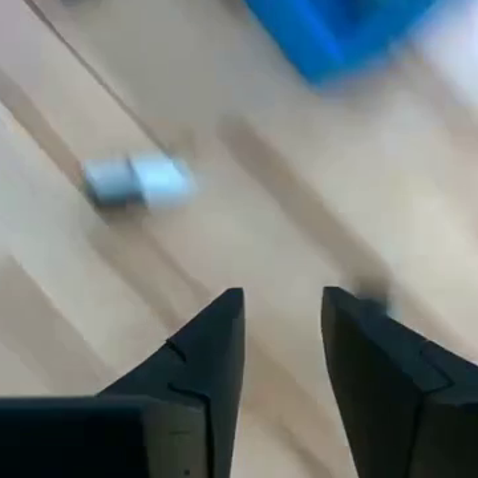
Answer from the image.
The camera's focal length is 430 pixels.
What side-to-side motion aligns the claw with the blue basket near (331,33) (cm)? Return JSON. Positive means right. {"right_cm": 2.2}
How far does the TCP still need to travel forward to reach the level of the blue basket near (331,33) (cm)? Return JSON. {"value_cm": 10.2}
